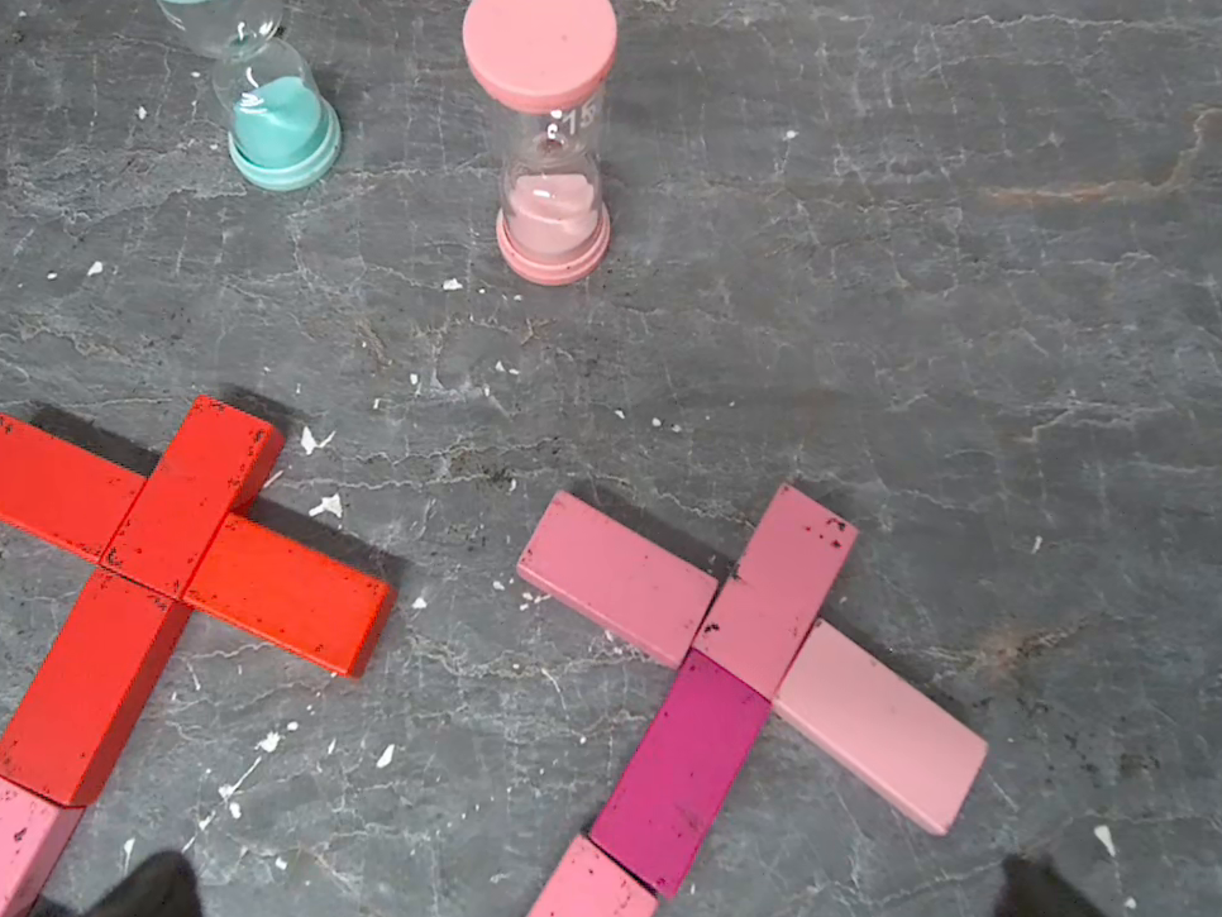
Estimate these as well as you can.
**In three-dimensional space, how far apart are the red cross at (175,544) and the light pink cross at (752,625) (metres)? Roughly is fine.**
0.18 metres.

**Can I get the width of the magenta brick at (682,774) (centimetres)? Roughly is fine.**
3 centimetres.

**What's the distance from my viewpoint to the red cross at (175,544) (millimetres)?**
272 millimetres.

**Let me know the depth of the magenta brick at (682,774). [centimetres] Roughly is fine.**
25 centimetres.

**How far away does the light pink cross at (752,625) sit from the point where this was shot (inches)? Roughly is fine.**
10 inches.

